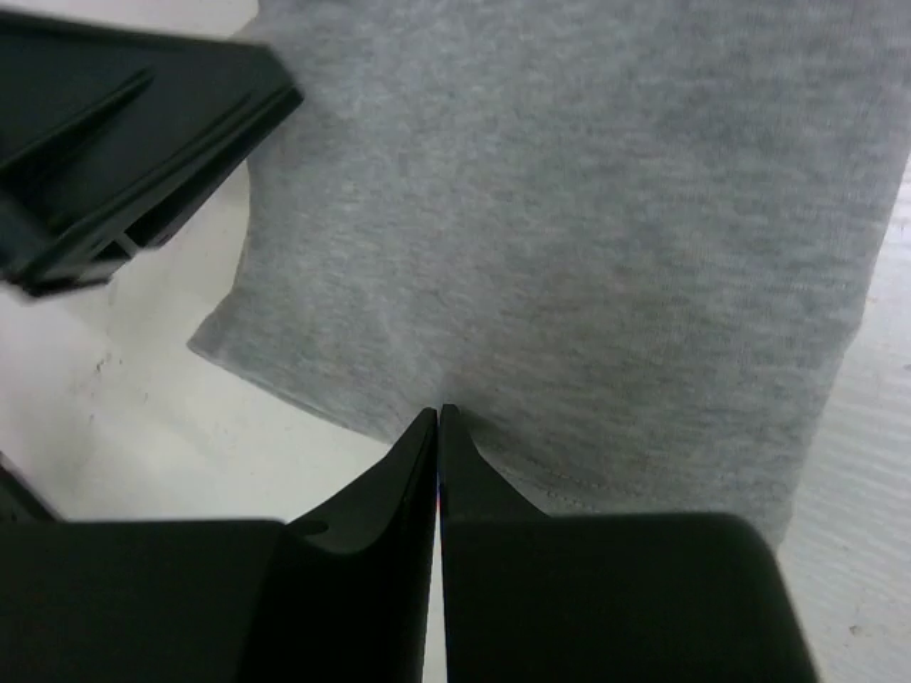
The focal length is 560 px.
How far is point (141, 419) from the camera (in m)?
0.316
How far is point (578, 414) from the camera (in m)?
0.169
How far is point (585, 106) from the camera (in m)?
0.157
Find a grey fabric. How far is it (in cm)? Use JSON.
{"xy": [584, 221], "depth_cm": 16.2}
